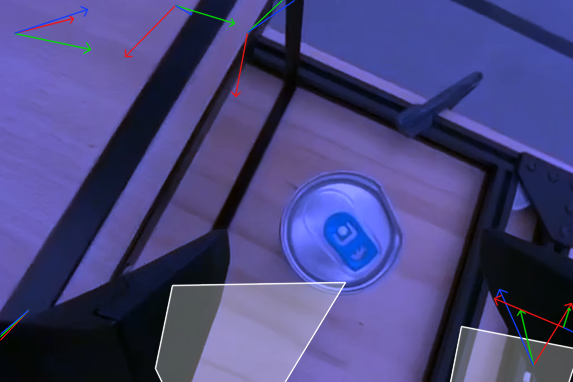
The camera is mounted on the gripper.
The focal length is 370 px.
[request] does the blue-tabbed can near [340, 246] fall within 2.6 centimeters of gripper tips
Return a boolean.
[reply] false
